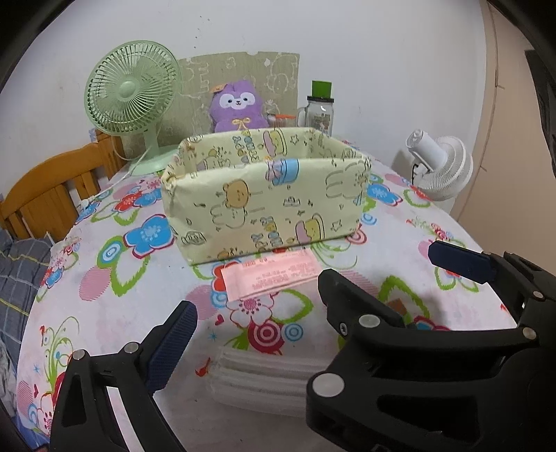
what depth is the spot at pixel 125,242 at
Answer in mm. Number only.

234

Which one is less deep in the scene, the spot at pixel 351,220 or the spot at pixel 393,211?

spot at pixel 351,220

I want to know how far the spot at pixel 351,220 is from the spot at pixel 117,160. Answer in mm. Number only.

660

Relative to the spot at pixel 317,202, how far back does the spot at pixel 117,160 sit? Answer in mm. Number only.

279

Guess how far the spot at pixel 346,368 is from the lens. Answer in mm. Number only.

52

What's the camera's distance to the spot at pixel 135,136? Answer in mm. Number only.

482

